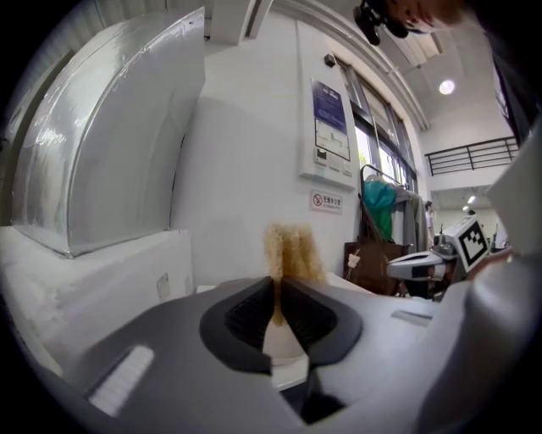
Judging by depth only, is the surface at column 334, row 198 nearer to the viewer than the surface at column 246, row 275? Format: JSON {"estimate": false}
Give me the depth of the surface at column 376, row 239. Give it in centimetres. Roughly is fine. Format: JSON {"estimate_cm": 61}
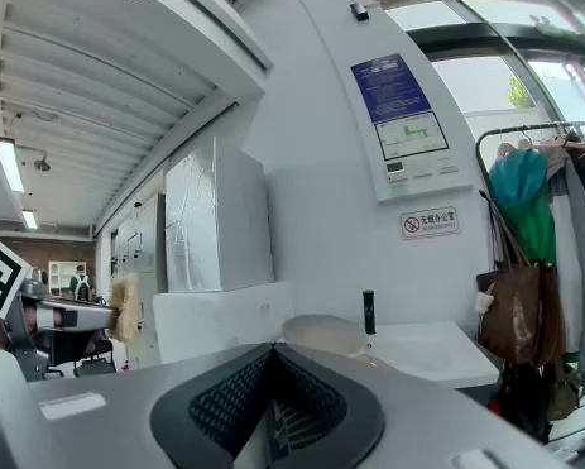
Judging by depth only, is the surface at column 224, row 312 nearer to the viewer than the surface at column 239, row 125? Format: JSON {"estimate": true}
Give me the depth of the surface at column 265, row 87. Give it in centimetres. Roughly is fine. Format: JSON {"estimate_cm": 125}
